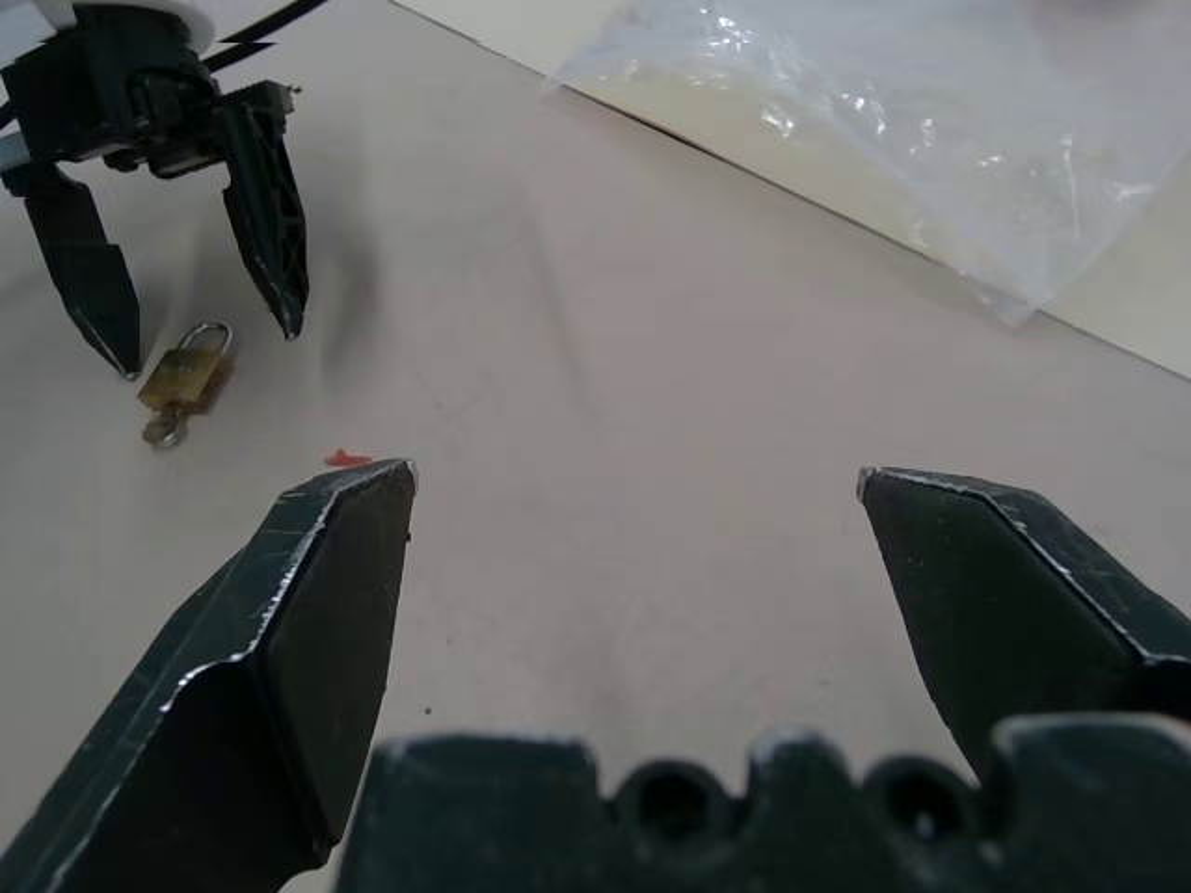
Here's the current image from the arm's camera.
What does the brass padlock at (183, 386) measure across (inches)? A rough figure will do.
1

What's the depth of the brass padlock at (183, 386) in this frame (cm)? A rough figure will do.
26

